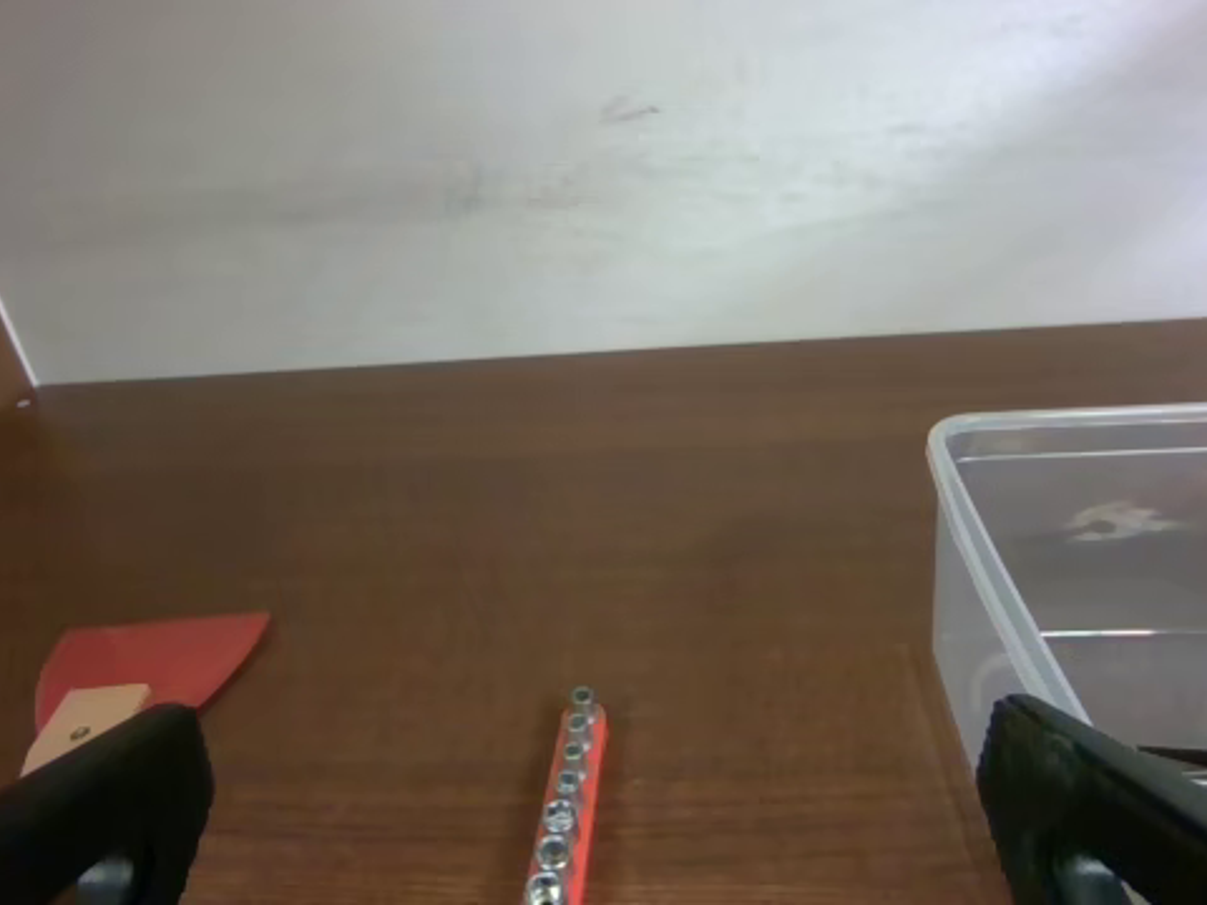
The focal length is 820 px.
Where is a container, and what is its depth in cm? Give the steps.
Location: (1170, 554)
Opposite edges: (1162, 409), (1177, 745)
Size in pixels = √((1177 - 1162)² + (745 - 409)²) = 336 px
True size ≈ 11.8 cm
Distance = focal length × true size / size in pixels = 820 × 11.8 / 336 = 28.8 cm
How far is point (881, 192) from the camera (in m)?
0.567
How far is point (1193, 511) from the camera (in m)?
0.303
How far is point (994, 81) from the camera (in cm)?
52.6
